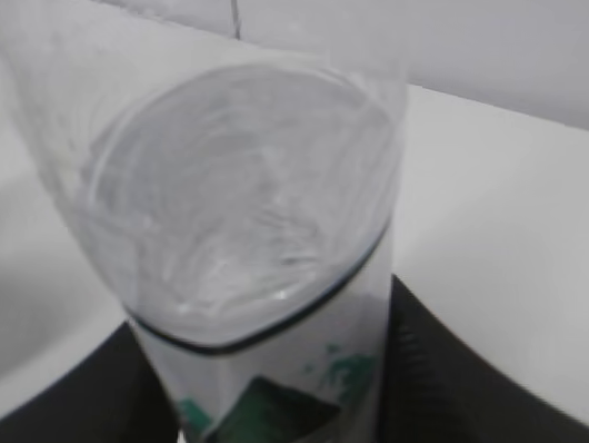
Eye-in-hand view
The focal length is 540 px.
- Next, the distance between point 421,215 and point 422,427.
1: 0.110 m
2: 0.377 m
3: 0.204 m
4: 0.059 m
- 3
- Can you tell how far point 421,215 is from the camera?
1: 0.133 m
2: 0.031 m
3: 0.064 m
4: 0.275 m
- 4
- How much distance separates the camera from point 488,21?
1: 3.226 m
2: 0.343 m
3: 0.724 m
4: 1.528 m
- 2
- Of point 500,179 and point 422,427, which one is farther from the camera?
1: point 500,179
2: point 422,427
- 1
- Looking at this photo, what's the depth of point 569,215?
1: 0.586 m
2: 0.267 m
- 2
